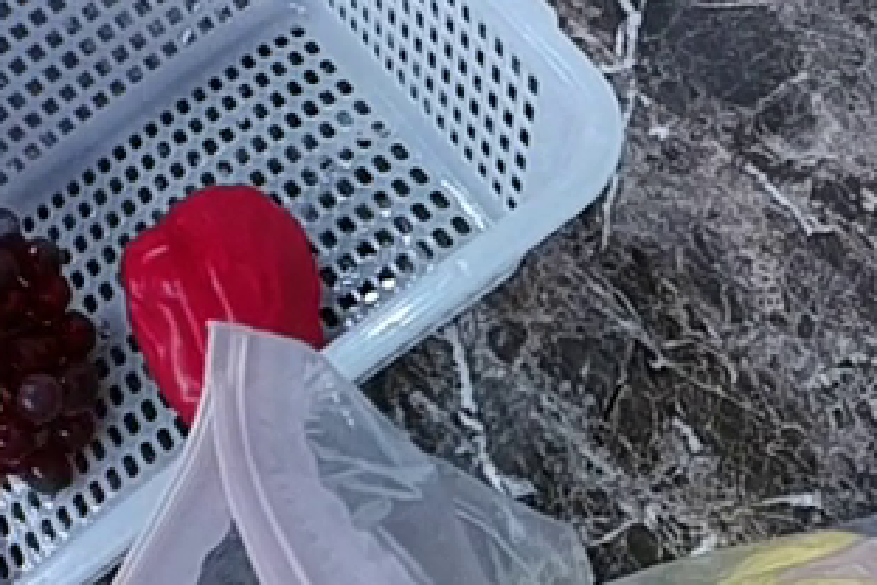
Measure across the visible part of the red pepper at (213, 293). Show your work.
Real size ≈ 7.5 cm
Edges: (135, 338), (306, 241)
Apparent size = √((306 - 135)² + (338 - 241)²) = 197 px
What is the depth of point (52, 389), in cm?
34.5
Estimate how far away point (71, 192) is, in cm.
43.1
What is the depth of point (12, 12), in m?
0.36
